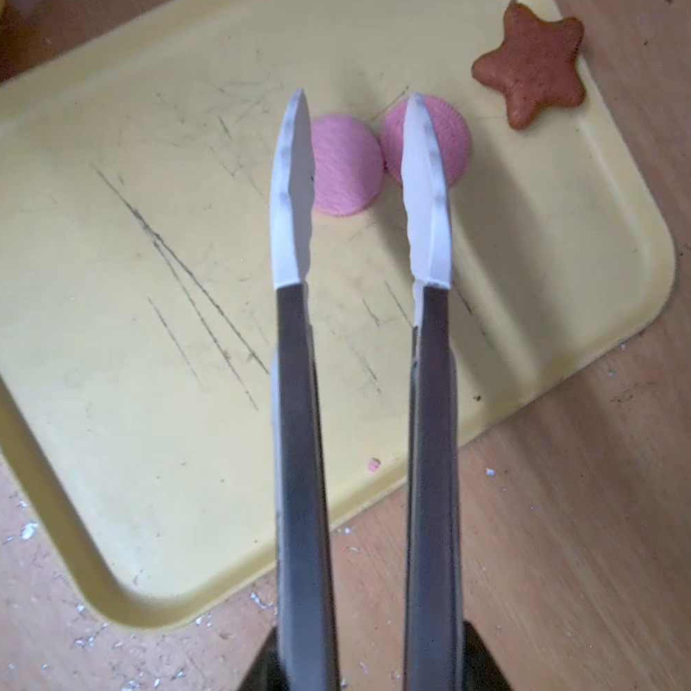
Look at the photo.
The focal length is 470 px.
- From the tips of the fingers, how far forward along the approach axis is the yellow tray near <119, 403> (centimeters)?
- Roughly 11.7 centimeters
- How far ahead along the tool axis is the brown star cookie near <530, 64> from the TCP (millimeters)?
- Roughly 193 millimeters
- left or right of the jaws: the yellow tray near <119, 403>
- Left
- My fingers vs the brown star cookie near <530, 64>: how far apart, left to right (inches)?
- Right by 3.0 inches
